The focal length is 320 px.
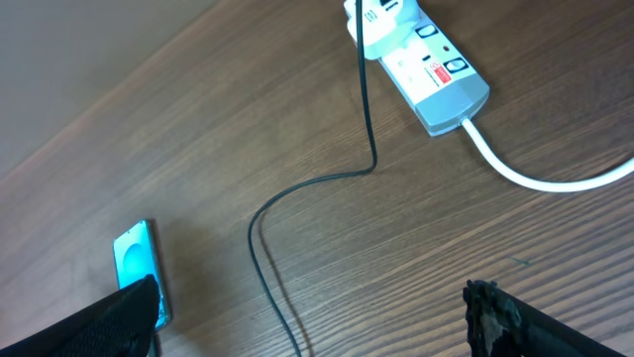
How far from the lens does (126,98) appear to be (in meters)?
0.57

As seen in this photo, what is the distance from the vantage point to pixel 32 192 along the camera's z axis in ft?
1.95

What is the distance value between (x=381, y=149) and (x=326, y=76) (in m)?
0.13

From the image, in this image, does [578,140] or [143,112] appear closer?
[578,140]

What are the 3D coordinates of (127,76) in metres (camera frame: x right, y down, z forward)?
(-0.343, -0.185, 0.587)

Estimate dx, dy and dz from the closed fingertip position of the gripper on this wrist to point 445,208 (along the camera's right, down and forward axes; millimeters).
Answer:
(122, -6, 202)

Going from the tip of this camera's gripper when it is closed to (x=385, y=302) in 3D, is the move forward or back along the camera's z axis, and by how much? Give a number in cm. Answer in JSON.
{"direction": "forward", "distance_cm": 19.7}

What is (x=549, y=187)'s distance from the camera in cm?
26.5

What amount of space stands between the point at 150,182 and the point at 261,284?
0.804 feet

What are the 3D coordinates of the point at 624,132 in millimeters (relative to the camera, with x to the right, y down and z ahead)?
(253, -37, 260)

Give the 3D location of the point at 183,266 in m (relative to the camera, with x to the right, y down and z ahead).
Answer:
(-0.161, 0.110, 0.397)

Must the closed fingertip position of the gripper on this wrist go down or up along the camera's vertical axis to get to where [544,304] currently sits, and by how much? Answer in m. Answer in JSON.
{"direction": "down", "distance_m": 0.064}

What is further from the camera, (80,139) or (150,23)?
(80,139)

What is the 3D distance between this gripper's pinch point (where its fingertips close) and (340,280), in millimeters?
231

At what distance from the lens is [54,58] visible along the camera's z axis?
51.8 cm

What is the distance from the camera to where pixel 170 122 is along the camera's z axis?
1.622 ft

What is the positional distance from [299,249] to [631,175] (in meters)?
0.29

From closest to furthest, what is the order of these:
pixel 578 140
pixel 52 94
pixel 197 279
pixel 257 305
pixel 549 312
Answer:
pixel 549 312, pixel 578 140, pixel 257 305, pixel 197 279, pixel 52 94

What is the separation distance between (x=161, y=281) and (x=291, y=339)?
19.2cm

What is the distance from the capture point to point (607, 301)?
233 millimetres

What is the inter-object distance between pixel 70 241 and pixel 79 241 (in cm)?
2.3

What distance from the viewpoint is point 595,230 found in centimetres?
24.8

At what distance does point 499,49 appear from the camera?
32.3cm

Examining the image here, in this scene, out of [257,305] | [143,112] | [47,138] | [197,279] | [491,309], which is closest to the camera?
[491,309]

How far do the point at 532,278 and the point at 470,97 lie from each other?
16.3 centimetres

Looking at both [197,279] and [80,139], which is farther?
[80,139]

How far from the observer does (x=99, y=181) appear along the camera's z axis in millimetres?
521
